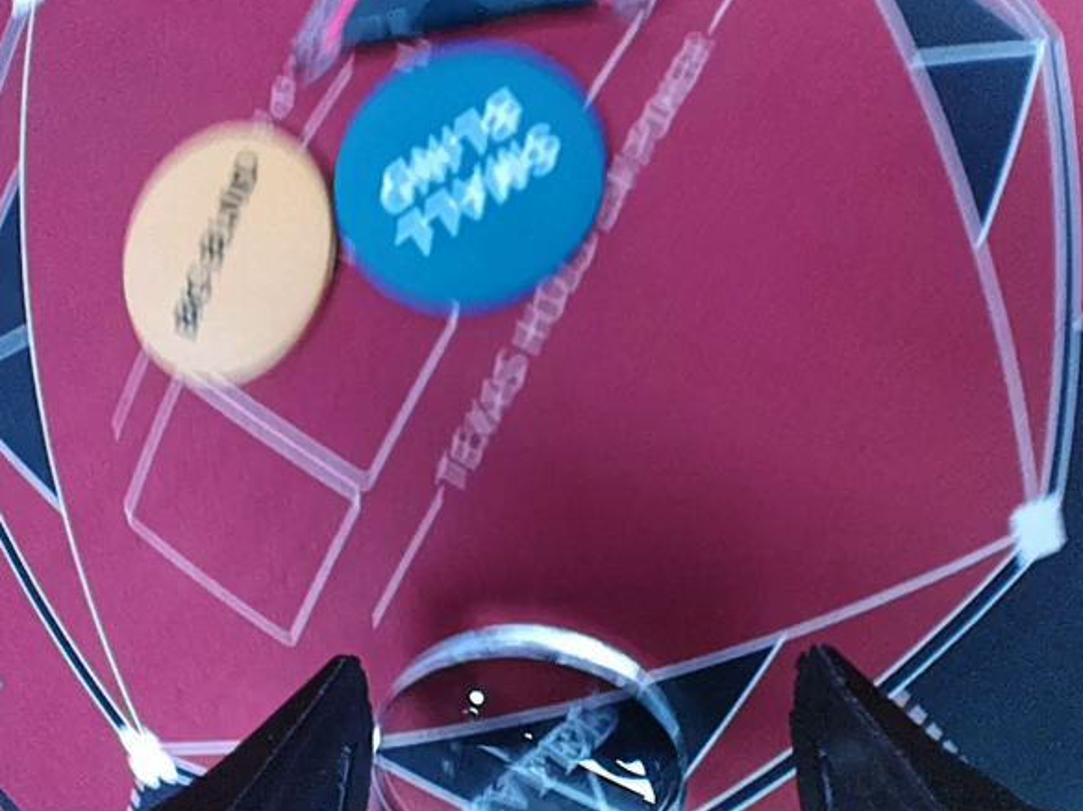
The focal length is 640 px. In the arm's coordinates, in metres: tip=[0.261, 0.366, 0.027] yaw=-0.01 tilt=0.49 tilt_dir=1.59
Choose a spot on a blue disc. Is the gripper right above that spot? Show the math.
Blue disc: pixel (471, 163)
Spot straight below the gripper: (584, 663)
Offset right in the picture ≈ -0.019 m
Offset up in the picture ≈ 0.088 m
Picture right, in the arm's axes = (cos(yaw), sin(yaw)) = (cos(-0.01), sin(-0.01)) = (1.000, -0.010)
Picture up, in the arm's axes = (-sin(yaw), cos(yaw)) = (0.010, 1.000)
Move = offset right × picture right + offset up × picture up = -0.019 × (1.000, -0.010) + 0.088 × (0.010, 1.000) = (-0.018, 0.088) m
Target = tip + move = (0.261, 0.366) + (-0.018, 0.088) = (0.243, 0.454) m
Distance to move = √((-0.018)² + 0.088²) = 0.090 m
Lined up (within 0.02 m)? 0.090 ≥ 0.02, so no
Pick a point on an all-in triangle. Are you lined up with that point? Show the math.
All-in triangle: pixel (985, 95)
Spot straight below the gripper: (584, 663)
Offset right in the picture ≈ 0.088 m
Offset up in the picture ≈ 0.111 m
Picture right, in the arm's axes = (cos(yaw), sin(yaw)) = (cos(-0.01), sin(-0.01)) = (1.000, -0.010)
Picture up, in the arm's axes = (-sin(yaw), cos(yaw)) = (0.010, 1.000)
Move = offset right × picture right + offset up × picture up = 0.088 × (1.000, -0.010) + 0.111 × (0.010, 1.000) = (0.089, 0.110) m
Target = tip + move = (0.261, 0.366) + (0.089, 0.110) = (0.350, 0.476) m
Distance to move = √(0.089² + 0.110²) = 0.141 m
Lined up (within 0.02 m)? 0.141 ≥ 0.02, so no
